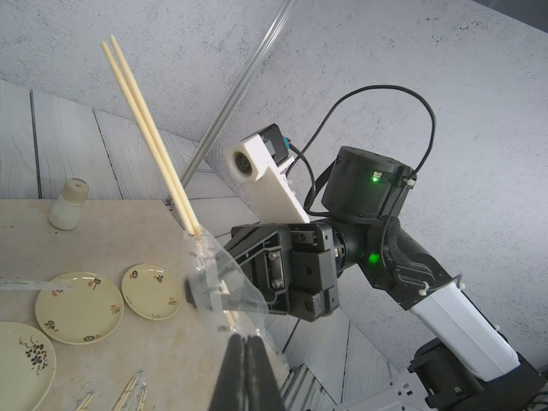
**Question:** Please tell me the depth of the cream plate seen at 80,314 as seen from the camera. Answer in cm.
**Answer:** 47.4 centimeters

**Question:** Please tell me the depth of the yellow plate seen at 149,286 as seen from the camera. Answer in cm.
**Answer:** 62.1 centimeters

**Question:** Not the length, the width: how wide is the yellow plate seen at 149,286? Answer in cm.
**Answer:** 15.2 centimeters

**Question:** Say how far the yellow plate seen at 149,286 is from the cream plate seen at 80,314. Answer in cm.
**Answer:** 16.7 centimeters

